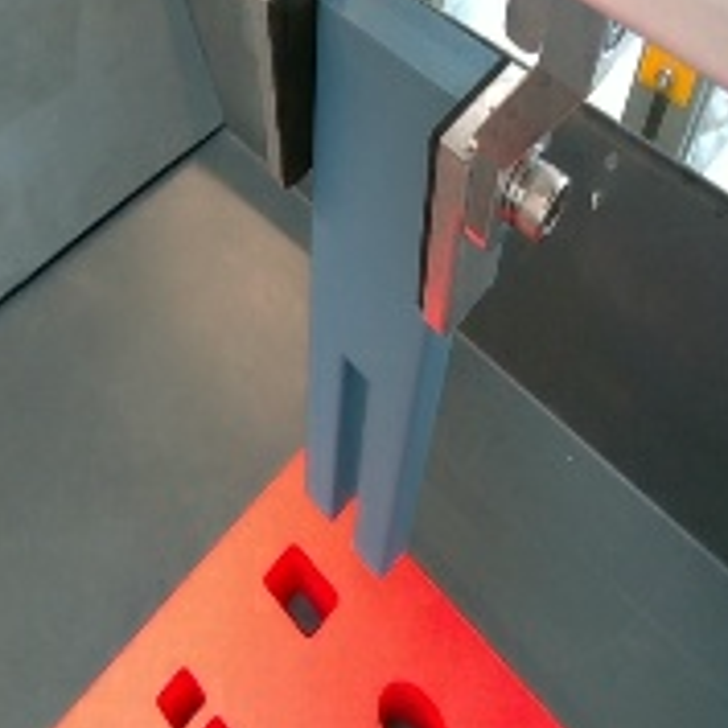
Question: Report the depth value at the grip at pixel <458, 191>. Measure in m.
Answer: 0.110 m

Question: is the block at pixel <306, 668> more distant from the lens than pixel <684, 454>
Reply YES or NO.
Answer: NO

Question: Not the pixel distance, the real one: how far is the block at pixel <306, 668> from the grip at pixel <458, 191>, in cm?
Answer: 24.6 cm

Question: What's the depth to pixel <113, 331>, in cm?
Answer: 46.3 cm

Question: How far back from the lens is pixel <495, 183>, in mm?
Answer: 105 mm

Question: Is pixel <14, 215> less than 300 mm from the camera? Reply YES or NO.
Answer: NO

